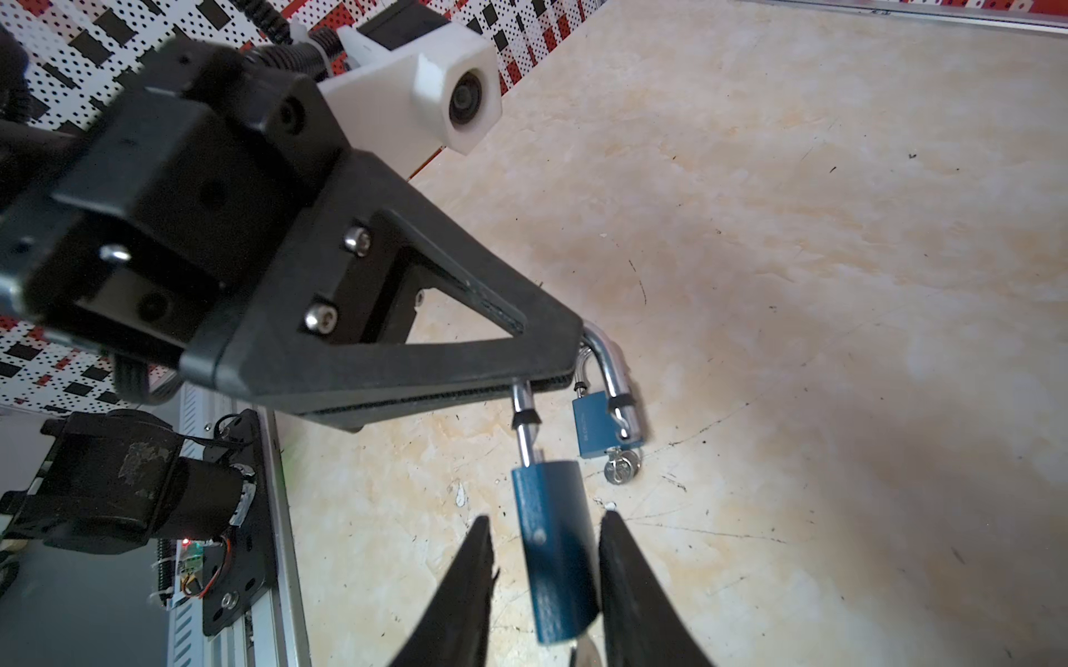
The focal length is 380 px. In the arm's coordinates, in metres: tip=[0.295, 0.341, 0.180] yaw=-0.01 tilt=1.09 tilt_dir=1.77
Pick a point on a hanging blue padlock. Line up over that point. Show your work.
Hanging blue padlock: pixel (554, 548)
Spot straight below the gripper: (536, 539)
Offset right in the image ≈ 0.009 m
Offset up in the image ≈ -0.003 m
Image right, in the arm's axes = (cos(yaw), sin(yaw)) = (cos(-0.01), sin(-0.01)) = (1.000, -0.010)
Image up, in the arm's axes = (-sin(yaw), cos(yaw)) = (0.010, 1.000)
Move = offset right × image right + offset up × image up = 0.009 × (1.000, -0.010) + (-0.003) × (0.010, 1.000) = (0.009, -0.003) m
Goal = tip + move = (0.295, 0.341) + (0.009, -0.003) = (0.304, 0.338) m
Length of the move = √(0.009² + (-0.003)²) = 0.009 m
Lined up before the move (within 0.02 m)? 0.009 < 0.02, so yes
